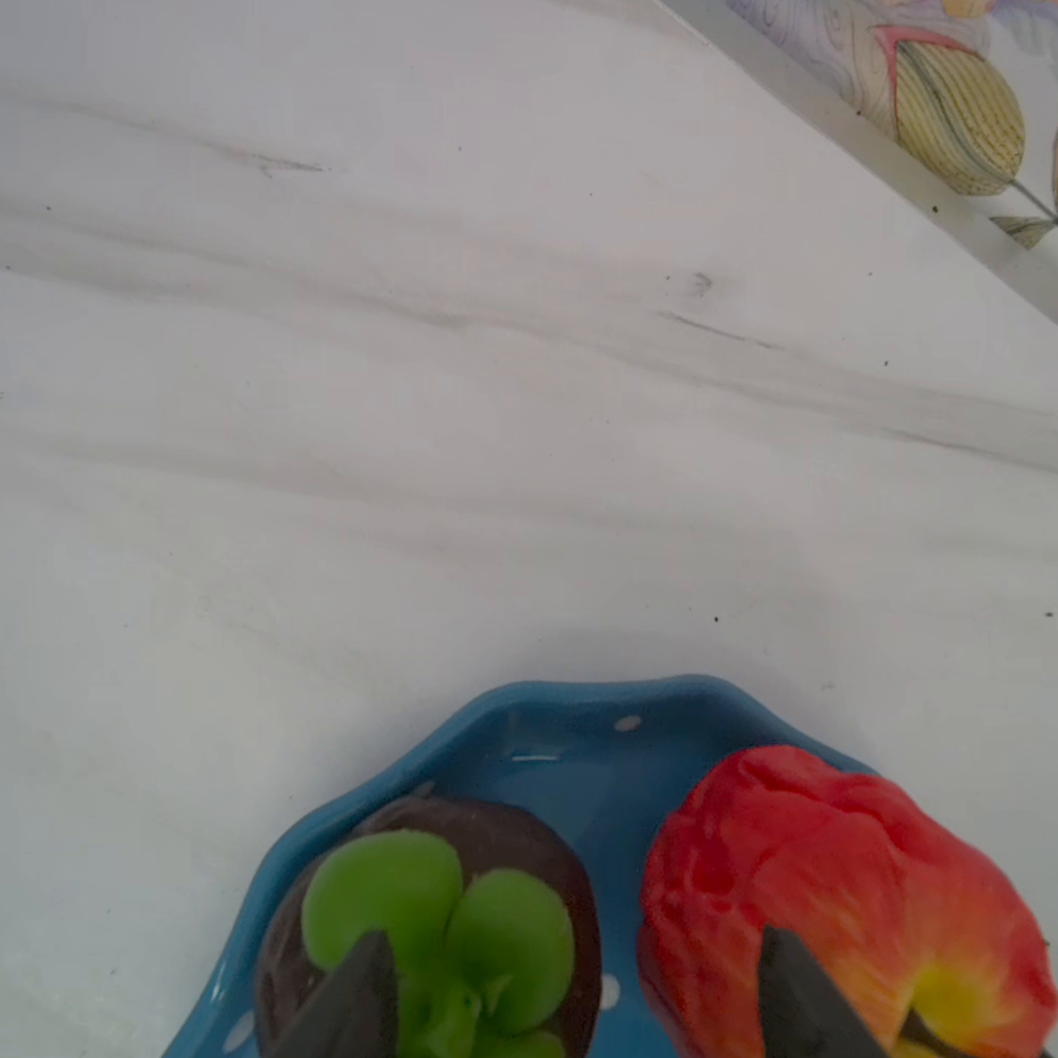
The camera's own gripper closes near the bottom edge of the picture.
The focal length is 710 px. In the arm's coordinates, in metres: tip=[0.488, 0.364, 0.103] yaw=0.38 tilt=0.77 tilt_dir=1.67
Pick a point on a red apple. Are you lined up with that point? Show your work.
Red apple: at (850, 919)
Spot straight below the gripper: (555, 962)
Gap right in the picture ≈ 0.047 m
Gap up in the picture ≈ 0.005 m
Picture right, in the arm's axes = (cos(yaw), sin(yaw)) = (cos(0.38), sin(0.38)) = (0.929, 0.371)
Picture up, in the arm's axes = (-sin(yaw), cos(yaw)) = (-0.371, 0.929)
Move = gap right * picture right + gap up * picture up = 0.047 * (0.929, 0.371) + 0.005 * (-0.371, 0.929) = (0.042, 0.022) m
New position = tip + move = (0.488, 0.364) + (0.042, 0.022) = (0.530, 0.386) m
Length of the move = sqrt(0.042^2 + 0.022^2) = 0.047 m
Lined up (within 0.02 m)? 0.047 >= 0.02, so no
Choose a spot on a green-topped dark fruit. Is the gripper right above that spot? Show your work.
Green-topped dark fruit: at (494, 928)
Spot straight below the gripper: (555, 962)
Gap right in the picture ≈ -0.009 m
Gap up in the picture ≈ 0.004 m
Picture right, in the arm's axes = (cos(yaw), sin(yaw)) = (cos(0.38), sin(0.38)) = (0.929, 0.371)
Picture up, in the arm's axes = (-sin(yaw), cos(yaw)) = (-0.371, 0.929)
Move = gap right * picture right + gap up * picture up = -0.009 * (0.929, 0.371) + 0.004 * (-0.371, 0.929) = (-0.010, 0.000) m
New position = tip + move = (0.488, 0.364) + (-0.010, 0.000) = (0.478, 0.364) m
Length of the move = sqrt((-0.010)^2 + 0.000^2) = 0.010 m
Lined up (within 0.02 m)? 0.010 < 0.02, so yes
